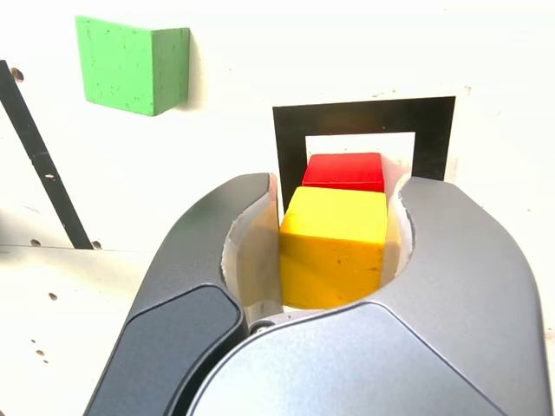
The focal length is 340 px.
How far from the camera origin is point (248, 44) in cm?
18.2

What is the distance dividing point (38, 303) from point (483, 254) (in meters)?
0.406

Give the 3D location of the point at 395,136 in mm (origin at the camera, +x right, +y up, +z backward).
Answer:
(68, 41, -190)

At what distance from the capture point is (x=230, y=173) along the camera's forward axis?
224mm

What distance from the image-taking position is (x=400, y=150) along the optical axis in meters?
0.194

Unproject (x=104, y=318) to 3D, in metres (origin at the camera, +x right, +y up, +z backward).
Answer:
(-0.170, -0.110, -0.335)

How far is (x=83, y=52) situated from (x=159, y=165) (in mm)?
85

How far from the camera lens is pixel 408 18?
0.530 feet

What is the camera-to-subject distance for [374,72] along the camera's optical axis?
0.176 m

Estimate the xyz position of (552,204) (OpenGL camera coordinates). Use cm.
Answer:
(15.8, 0.2, -19.1)

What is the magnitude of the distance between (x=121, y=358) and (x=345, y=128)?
0.166m

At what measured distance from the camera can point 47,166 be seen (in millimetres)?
252

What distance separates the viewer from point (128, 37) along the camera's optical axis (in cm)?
15.3

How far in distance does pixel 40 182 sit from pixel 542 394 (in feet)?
1.017

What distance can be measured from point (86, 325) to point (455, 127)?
0.375 m

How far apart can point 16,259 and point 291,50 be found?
315 mm

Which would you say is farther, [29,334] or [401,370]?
[29,334]

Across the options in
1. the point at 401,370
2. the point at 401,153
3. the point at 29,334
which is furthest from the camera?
the point at 29,334

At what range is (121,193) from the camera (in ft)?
0.822

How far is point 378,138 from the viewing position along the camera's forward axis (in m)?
0.193

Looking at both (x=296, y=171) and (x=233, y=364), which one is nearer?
(x=233, y=364)

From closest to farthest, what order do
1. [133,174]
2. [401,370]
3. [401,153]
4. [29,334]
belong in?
[401,370]
[401,153]
[133,174]
[29,334]
